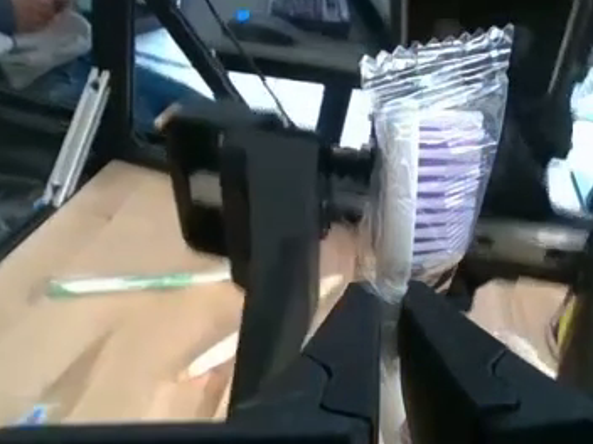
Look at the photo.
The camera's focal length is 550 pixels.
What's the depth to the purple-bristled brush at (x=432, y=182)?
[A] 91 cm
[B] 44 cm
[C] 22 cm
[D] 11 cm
D
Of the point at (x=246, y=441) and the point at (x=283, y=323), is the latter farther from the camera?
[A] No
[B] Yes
B
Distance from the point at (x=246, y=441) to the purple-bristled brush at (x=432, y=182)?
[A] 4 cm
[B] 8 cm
B
